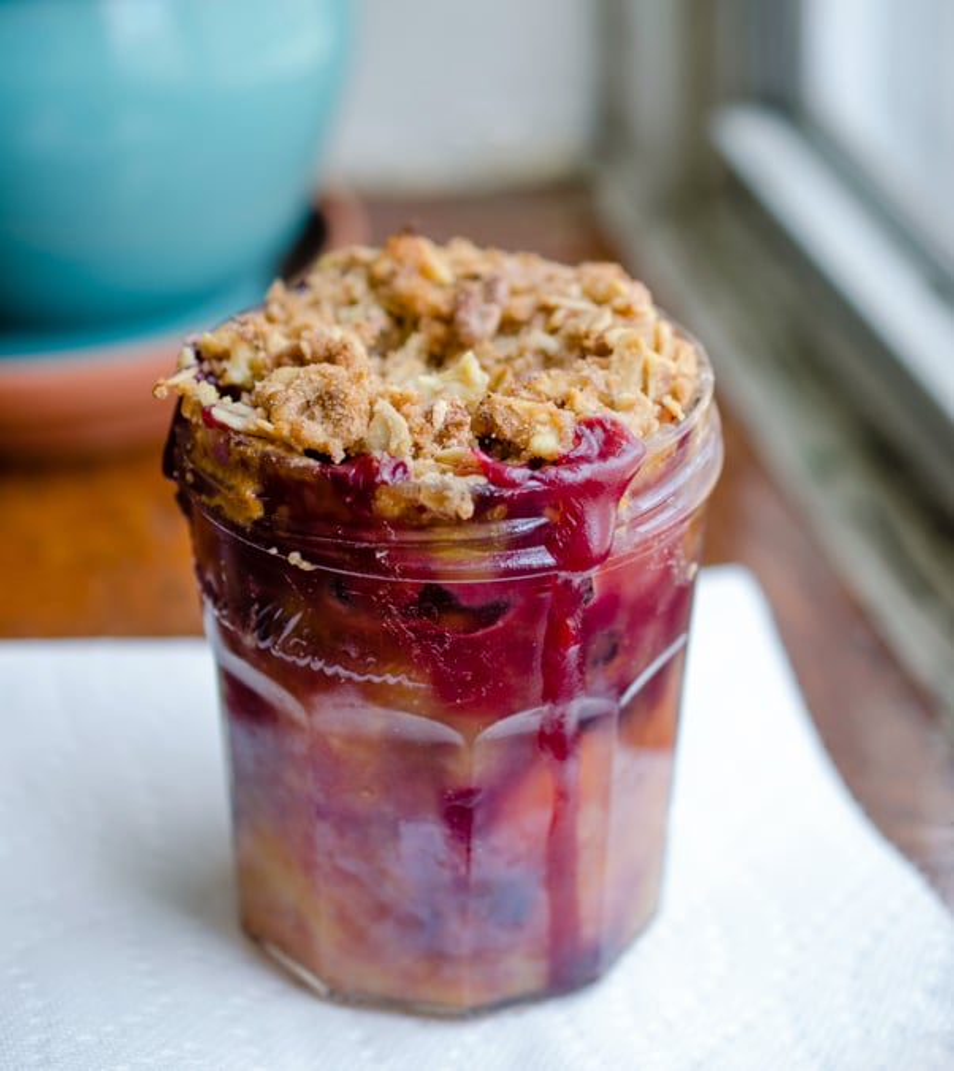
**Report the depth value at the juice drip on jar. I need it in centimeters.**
35.2 centimeters.

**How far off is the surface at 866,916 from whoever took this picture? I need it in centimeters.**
39.7 centimeters.

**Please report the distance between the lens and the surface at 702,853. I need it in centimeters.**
41.8 centimeters.

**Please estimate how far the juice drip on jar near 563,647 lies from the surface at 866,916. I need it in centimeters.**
8.5 centimeters.

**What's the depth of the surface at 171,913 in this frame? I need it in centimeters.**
40.2 centimeters.

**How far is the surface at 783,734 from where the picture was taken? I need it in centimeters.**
44.1 centimeters.

